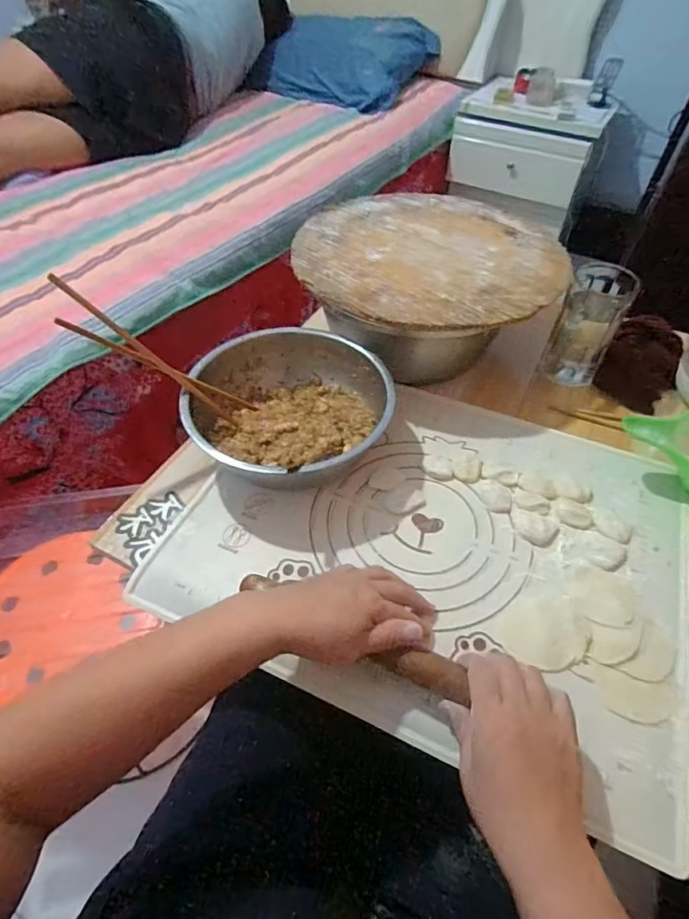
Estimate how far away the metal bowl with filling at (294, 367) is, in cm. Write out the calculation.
Edge pixels: (179, 407), (395, 407)
True span ≈ 25.3 cm
Apparent span = 395 − 179 = 216 px
Focal length ≈ 490 px
Depth = focal length × true span / apparent span = 490 × 25.3 / 216 = 57.4 cm
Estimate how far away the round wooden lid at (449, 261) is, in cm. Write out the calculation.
Edge pixels: (290, 254), (572, 270)
True span ≈ 38.0 cm
Apparent span = √((572 − 290)² + (270 − 254)²) = 282 px
Depth = focal length × true span / apparent span = 490 × 38.0 / 282 = 66.0 cm
